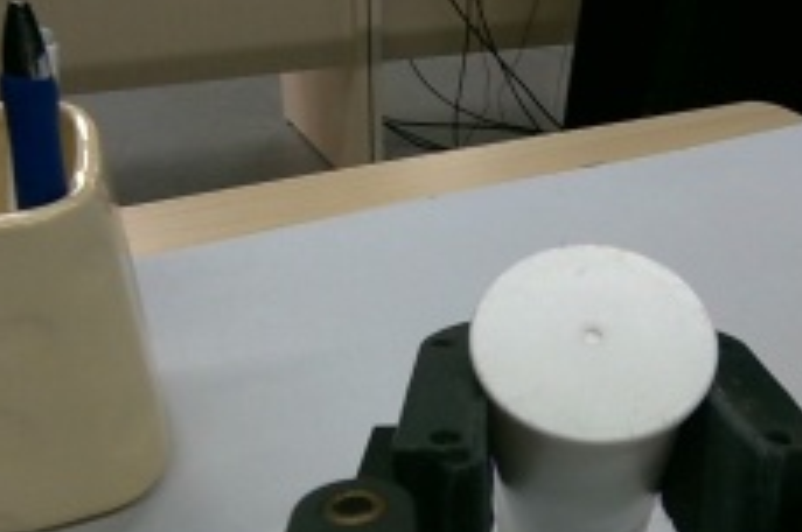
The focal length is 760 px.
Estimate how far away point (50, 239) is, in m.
0.19
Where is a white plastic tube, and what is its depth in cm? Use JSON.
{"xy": [590, 421], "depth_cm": 8.5}
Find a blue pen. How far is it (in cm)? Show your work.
Position in the image: (29, 99)
Endpoints: (22, 0), (39, 206)
Apparent span = sqrt((39 - 22)^2 + (206 - 0)^2) = 207 px
True span: about 4.9 cm
Distance = focal length * true span / apparent span = 760 * 4.9 / 207 = 18.0 cm
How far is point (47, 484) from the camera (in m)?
0.23
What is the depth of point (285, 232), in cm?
40.7
